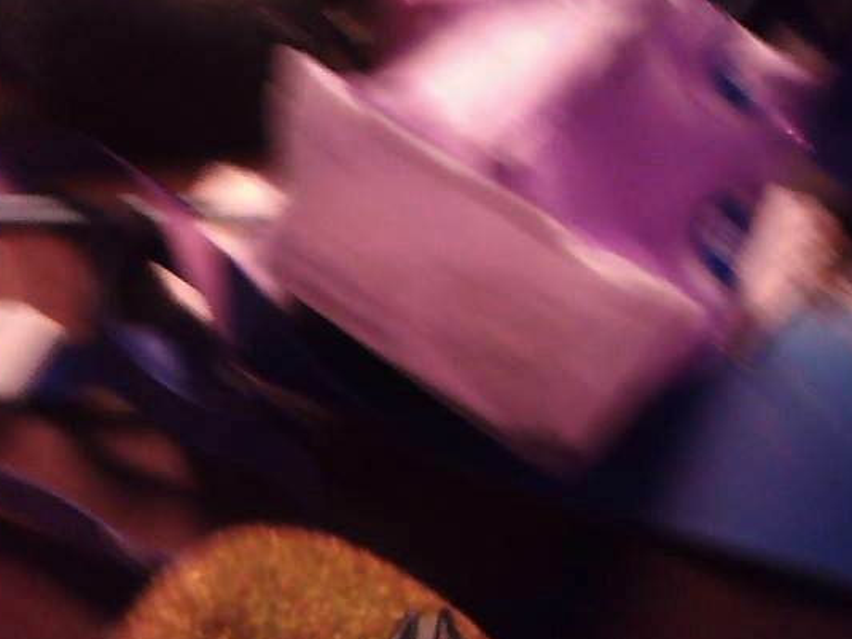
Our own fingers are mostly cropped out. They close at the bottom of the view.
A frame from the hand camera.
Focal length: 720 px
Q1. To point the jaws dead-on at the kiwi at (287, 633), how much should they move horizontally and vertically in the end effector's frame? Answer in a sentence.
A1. Pointing the fingers straight at the kiwi at (287, 633) calls for a shift of 2.4 cm left and 1.7 cm down.

